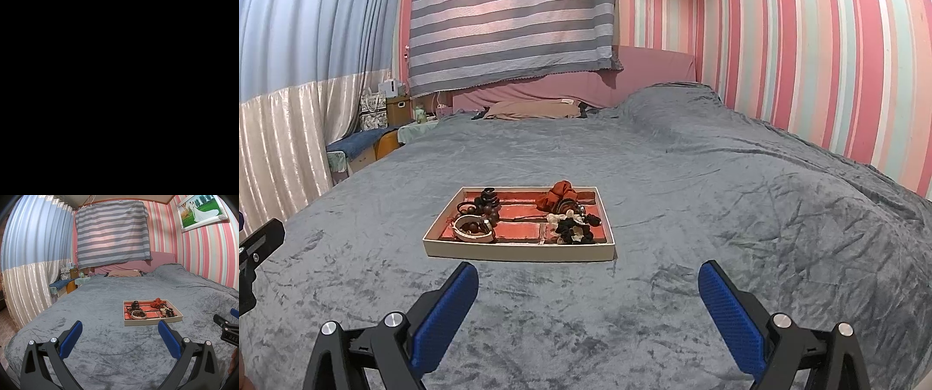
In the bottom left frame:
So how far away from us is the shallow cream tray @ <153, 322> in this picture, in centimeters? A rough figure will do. 42 cm
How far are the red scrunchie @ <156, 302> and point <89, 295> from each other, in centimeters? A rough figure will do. 61 cm
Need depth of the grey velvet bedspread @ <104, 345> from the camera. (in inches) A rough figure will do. 13 in
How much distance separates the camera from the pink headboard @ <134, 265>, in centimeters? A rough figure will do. 201 cm
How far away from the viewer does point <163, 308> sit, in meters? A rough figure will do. 0.56 m
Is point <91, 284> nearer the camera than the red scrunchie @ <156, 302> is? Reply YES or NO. NO
